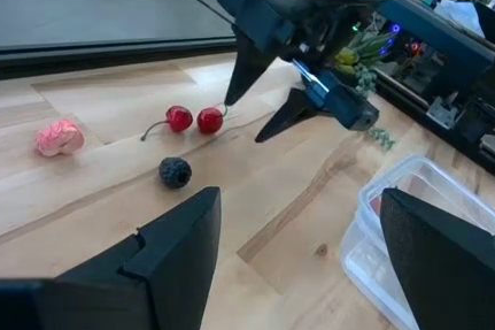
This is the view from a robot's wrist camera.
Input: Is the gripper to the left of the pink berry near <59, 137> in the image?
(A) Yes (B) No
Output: B
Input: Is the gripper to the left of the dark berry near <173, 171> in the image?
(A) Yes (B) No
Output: B
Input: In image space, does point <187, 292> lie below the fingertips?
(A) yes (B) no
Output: A
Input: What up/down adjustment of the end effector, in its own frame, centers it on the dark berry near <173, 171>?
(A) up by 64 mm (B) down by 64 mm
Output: B
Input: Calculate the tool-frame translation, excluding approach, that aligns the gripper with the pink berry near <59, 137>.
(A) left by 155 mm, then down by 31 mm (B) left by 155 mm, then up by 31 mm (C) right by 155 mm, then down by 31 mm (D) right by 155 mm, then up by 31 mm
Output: A
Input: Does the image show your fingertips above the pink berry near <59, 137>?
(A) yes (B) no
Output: B
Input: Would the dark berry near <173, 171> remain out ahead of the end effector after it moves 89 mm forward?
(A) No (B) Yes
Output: B
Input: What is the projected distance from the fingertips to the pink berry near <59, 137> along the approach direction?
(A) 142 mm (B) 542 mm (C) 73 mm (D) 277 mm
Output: A
